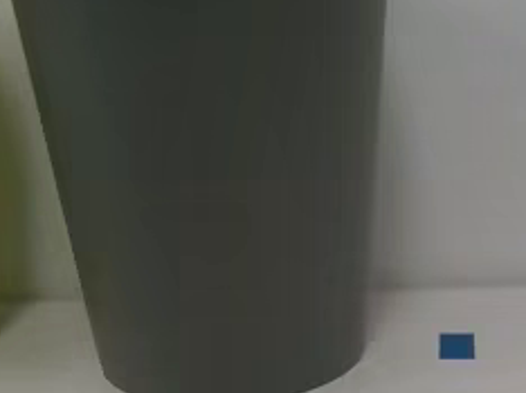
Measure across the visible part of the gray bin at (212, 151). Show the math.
True span: about 16.5 cm
Opposite edges: (59, 186), (374, 150)
Span in the image = sqrt((374 - 59)^2 + (186 - 150)^2) = 317 px
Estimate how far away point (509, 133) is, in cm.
55.7
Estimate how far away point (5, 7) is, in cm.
59.6
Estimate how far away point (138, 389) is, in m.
0.49
